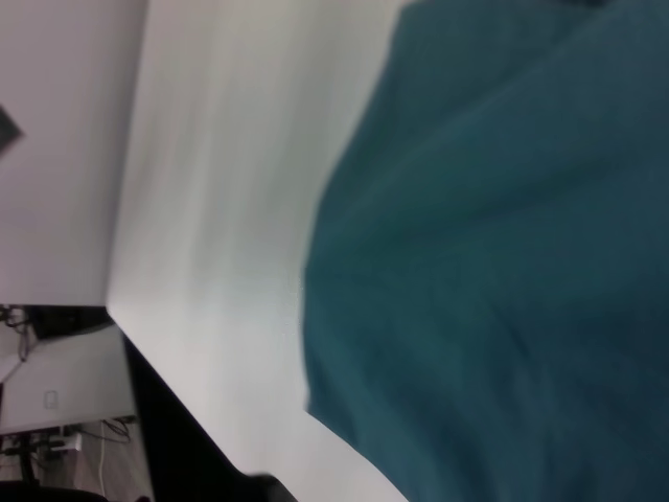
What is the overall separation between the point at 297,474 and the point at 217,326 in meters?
0.169

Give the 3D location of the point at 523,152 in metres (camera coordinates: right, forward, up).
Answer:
(0.080, 0.280, 0.045)

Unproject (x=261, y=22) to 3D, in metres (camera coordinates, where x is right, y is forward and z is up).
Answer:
(-0.064, 0.519, 0.189)

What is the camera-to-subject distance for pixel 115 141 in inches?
31.89

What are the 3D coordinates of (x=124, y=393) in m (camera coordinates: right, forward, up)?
(-0.707, 2.096, -0.459)

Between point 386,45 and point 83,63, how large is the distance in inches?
20.48

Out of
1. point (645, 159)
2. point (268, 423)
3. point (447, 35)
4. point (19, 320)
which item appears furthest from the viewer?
point (19, 320)

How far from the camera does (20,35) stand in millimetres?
720

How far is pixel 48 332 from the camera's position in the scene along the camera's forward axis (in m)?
1.888

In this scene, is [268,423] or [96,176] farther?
[96,176]

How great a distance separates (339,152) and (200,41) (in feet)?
0.942

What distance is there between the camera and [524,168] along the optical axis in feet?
0.911

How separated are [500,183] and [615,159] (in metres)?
0.052

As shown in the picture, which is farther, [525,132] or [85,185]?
[85,185]

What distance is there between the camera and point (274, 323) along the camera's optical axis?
1.498 ft

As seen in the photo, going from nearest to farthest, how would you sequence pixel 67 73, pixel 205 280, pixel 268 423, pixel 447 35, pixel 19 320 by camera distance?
pixel 447 35, pixel 268 423, pixel 205 280, pixel 67 73, pixel 19 320

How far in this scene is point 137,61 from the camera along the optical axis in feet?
2.642

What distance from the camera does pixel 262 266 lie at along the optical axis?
48.1cm

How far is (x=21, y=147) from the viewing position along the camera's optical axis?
2.454 ft

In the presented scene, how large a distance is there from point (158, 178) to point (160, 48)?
0.148 m

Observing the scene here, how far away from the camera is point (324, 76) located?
0.436 m

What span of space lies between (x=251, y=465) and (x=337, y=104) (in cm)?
26.1

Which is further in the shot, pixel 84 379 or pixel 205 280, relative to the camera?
pixel 84 379
